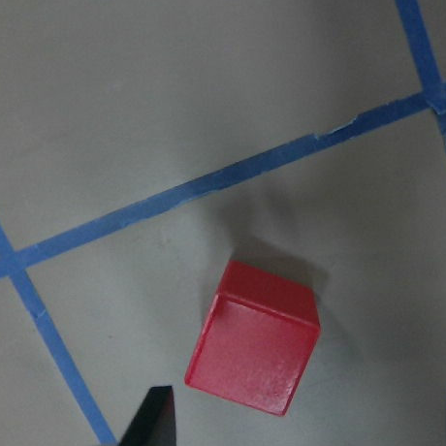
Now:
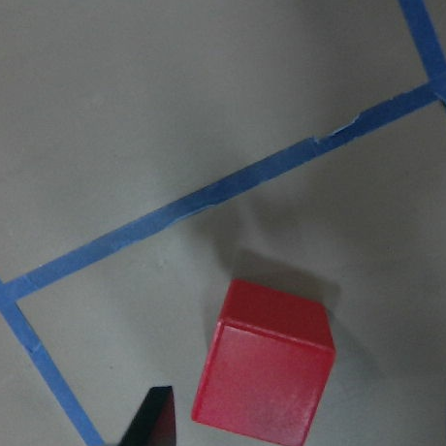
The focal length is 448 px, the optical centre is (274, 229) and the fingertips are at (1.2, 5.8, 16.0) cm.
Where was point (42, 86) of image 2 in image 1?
[66, 70]
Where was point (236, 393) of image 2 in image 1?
[227, 361]
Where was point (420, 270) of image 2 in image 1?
[403, 262]
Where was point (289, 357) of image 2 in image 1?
[278, 331]
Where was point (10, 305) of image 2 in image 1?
[19, 272]
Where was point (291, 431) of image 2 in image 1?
[275, 399]
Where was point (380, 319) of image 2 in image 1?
[364, 306]
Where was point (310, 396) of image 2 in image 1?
[295, 368]
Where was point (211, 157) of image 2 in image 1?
[219, 146]
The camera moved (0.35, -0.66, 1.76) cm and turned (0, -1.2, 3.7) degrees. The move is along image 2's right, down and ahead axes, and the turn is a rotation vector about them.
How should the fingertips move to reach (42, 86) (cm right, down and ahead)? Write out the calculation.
Same point in image 1: (66, 70)
Lens distortion: small
With the camera's turn undone = (66, 70) rotated by (0, 1.2, -3.7) degrees = (68, 85)
Parallax in x = 68 - 42 = 26 px
Pixels from centre = 68 - 274 = -206 px
Depth = (focal length * move right - pixels from centre * move ahead) / parallax = (448 * 0.35 - (-206) * 1.76) / 26 = (156.8 - (-362.56)) / 26 = 519.36 / 26 = 20.0 cm
Right of the camera = (x - centre x) * depth / focal length = (42 - 274) * 20.0 / 448 = -10.4 cm
Down from the camera = (y - centre y) * depth / focal length = (86 - 229) * 20.0 / 448 = -6.4 cm
From the fingertips = (right, down, depth) - fingertips = (-10.4, -6.4, 20.0) - (1.2, 5.8, 16.0) = (-11.6, -12.2, 4.0) cm
Would the fingertips close on that exact spot? no
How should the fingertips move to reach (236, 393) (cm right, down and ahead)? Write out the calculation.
Same point in image 1: (227, 361)
Lens distortion: small
With the camera's turn undone = (227, 361) rotated by (0, 1.2, -3.7) degrees = (245, 363)
Parallax in y = 363 - 393 = -30 px
Pixels from centre = 363 - 229 = 134 px
Depth = (focal length * move down - pixels from centre * move ahead) / parallax = (448 * (-0.66) - 134 * 1.76) / (-30) = (-295.68 - 235.84) / (-30) = -531.52 / (-30) = 17.7 cm
Right of the camera = (x - centre x) * depth / focal length = (236 - 274) * 17.7 / 448 = -1.5 cm
Down from the camera = (y - centre y) * depth / focal length = (393 - 229) * 17.7 / 448 = 6.5 cm
From the fingertips = (right, down, depth) - fingertips = (-1.5, 6.5, 17.7) - (1.2, 5.8, 16.0) = (-2.7, 0.7, 1.7) cm
Would the fingertips close on that exact spot? no
